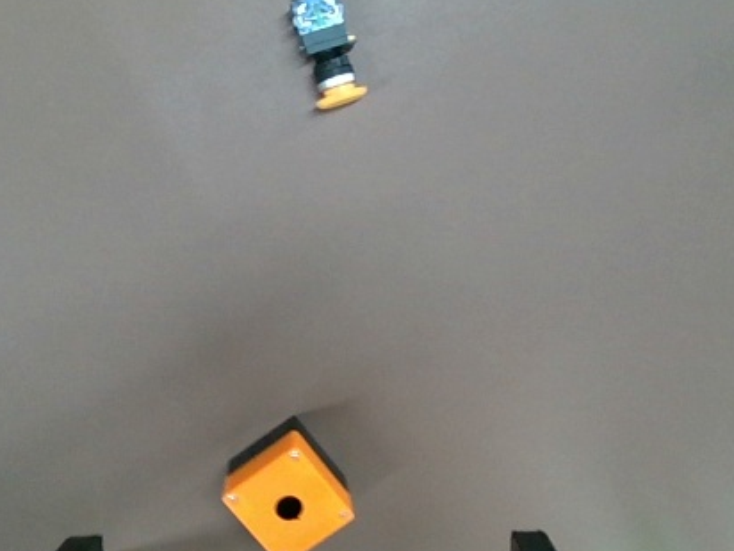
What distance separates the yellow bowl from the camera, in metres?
No yellow bowl in this image.
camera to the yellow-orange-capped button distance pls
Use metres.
0.496 meters.
